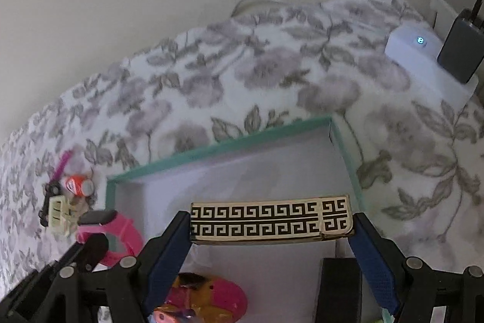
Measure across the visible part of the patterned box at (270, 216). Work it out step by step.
Physical size ≈ 2.1 cm
Opposite edges: (270, 200), (272, 244)
Size in the image = √((272 - 270)² + (244 - 200)²) = 44 px
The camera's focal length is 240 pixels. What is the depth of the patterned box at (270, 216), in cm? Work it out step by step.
Depth = focal length · physical size / size in the image = 240 · 2.1 / 44 = 11.5 cm
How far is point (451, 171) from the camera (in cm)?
17.3
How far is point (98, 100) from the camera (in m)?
0.309
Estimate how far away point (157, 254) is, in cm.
7.6
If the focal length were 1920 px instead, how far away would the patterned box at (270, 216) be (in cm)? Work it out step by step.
Depth = focal length · physical size / size in the image = 1920 · 2.1 / 44 = 91.6 cm
